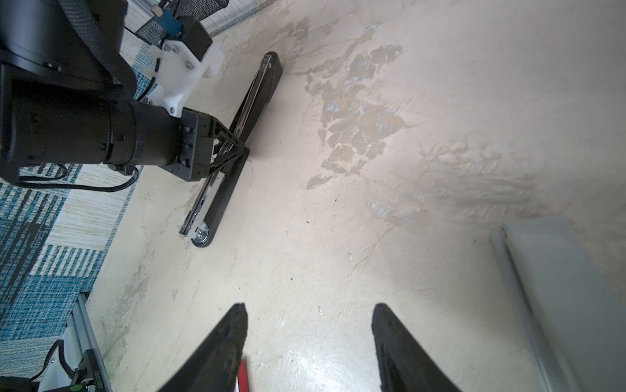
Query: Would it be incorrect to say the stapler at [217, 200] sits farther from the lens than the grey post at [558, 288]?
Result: no
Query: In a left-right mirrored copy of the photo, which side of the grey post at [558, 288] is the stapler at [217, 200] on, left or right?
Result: right
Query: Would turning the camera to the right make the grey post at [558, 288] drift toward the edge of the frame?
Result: no
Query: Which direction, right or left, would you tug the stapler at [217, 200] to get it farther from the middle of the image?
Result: left
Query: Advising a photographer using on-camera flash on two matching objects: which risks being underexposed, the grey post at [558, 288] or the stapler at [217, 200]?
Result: the stapler
